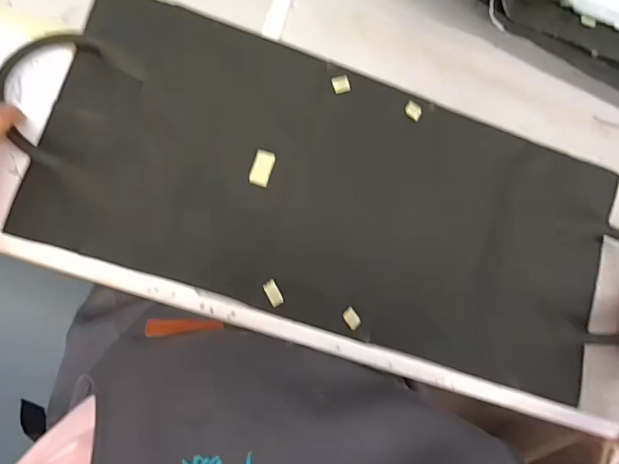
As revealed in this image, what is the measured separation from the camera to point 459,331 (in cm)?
40.2

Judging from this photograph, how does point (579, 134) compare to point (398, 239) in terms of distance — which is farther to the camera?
point (579, 134)

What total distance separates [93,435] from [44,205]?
8.20 inches

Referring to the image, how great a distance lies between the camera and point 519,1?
0.39 metres

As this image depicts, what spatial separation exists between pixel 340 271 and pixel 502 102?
0.25 m

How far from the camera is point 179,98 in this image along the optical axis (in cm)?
34.4

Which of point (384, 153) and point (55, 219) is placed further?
point (384, 153)

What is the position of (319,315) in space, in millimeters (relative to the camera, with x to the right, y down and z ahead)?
(6, 72, 380)

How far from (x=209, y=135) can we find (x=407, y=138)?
182mm

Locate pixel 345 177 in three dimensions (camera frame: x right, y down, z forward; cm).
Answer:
(3.1, -5.1, 38.5)

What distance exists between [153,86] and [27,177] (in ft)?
0.42

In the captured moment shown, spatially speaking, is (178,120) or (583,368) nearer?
(178,120)

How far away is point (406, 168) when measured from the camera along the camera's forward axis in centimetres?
39.6

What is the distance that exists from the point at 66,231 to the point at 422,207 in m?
0.31

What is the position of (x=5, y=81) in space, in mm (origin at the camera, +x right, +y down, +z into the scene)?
(-251, -124, 317)

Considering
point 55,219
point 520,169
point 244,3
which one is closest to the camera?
point 55,219

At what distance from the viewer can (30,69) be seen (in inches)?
12.82

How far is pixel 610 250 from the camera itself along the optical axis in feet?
1.49

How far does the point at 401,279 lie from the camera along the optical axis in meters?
0.39

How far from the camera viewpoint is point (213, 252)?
0.36 meters

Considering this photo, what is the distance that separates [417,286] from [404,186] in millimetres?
90

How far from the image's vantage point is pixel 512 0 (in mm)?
391

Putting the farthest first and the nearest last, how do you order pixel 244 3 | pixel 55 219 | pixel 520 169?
pixel 520 169 > pixel 244 3 > pixel 55 219
